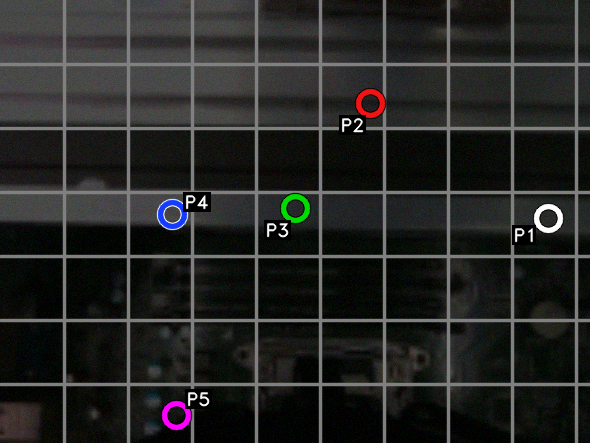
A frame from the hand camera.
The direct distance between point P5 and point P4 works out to 17.7 cm.
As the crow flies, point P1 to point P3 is 4.6 cm.
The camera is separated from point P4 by 7.4 cm.
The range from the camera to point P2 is 25.7 cm.
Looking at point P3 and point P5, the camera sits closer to point P3.
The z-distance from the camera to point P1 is 7.3 cm.
